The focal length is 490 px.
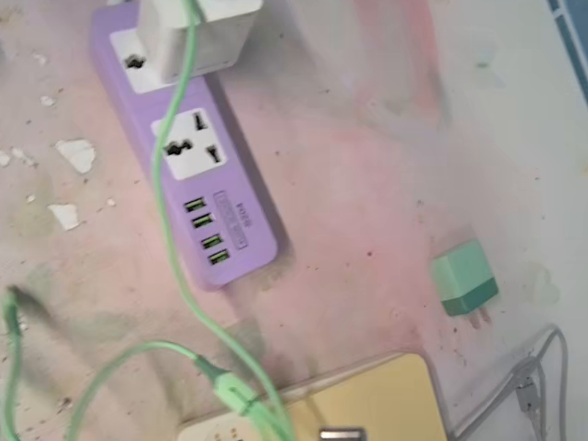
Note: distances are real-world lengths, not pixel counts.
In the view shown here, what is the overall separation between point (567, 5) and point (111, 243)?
49.0 cm

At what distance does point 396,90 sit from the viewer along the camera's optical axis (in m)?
0.427

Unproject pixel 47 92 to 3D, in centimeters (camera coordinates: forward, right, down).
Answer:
(32.1, -14.4, -6.8)

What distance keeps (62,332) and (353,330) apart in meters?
0.192

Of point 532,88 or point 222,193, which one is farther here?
point 532,88

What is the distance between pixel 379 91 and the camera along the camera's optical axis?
42.0 centimetres

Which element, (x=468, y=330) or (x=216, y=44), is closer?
(x=216, y=44)

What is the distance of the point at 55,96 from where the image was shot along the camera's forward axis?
1.055 ft

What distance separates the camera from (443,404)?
37.9 centimetres

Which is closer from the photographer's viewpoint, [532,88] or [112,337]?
[112,337]

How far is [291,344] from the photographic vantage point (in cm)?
34.2

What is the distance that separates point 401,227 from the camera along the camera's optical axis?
15.73 inches

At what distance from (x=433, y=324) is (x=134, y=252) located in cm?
23.5

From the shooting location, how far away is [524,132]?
18.99 inches

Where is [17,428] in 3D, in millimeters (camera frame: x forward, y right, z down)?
(272, -150, 108)

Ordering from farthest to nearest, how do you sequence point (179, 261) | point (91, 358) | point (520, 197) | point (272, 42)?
1. point (520, 197)
2. point (272, 42)
3. point (179, 261)
4. point (91, 358)

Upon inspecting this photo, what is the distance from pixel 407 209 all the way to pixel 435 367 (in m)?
0.123

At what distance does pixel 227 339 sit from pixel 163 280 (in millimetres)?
53

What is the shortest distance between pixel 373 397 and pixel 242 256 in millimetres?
125

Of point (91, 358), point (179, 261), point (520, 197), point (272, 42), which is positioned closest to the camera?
point (91, 358)

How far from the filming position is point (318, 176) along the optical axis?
379 millimetres

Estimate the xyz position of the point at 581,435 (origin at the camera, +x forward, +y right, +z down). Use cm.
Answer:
(43.2, 27.8, 19.3)

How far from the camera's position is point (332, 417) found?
0.307 meters
